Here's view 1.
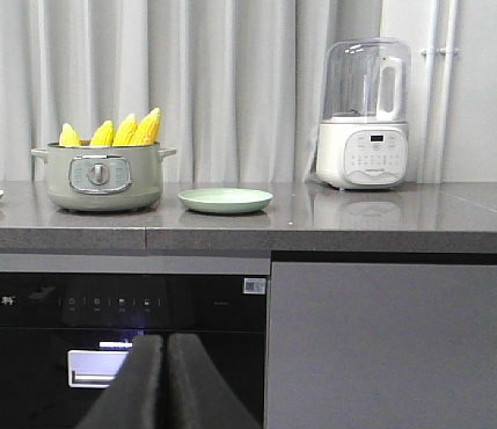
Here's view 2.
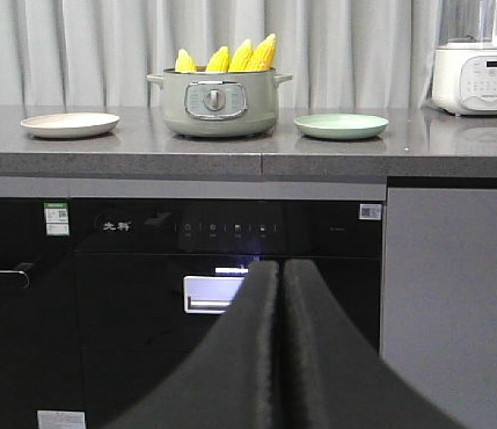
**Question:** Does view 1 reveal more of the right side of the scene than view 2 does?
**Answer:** Yes.

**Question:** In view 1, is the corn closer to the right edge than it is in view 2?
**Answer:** No.

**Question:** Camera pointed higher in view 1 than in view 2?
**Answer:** Yes.

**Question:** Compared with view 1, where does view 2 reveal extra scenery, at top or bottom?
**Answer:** Bottom.

